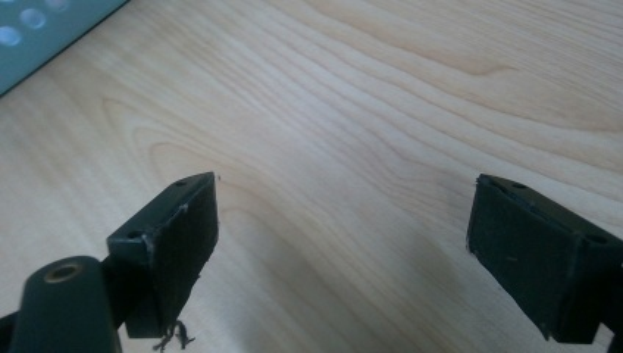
Of the two, pixel (556, 140) and pixel (570, 25), which is closest to the camera? Format: JSON
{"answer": "pixel (556, 140)"}
Of the two, pixel (265, 175) and pixel (293, 63), which is closest to the camera? Format: JSON
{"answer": "pixel (265, 175)"}
Of the two, pixel (394, 122) and pixel (312, 259), which is closest to the camera? Format: JSON
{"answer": "pixel (312, 259)"}
How far off is pixel (579, 46) from whoever took this picture, in cm? Roughly is fine. Format: JSON
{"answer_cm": 14}
I want to know how far pixel (312, 259) is from pixel (579, 46). Answer in cm. Roughly is fine. Format: JSON
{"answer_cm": 15}
What is the Euclidean distance between pixel (265, 175) and pixel (293, 63), in cm? Roughly is fine. Format: JSON
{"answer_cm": 6}
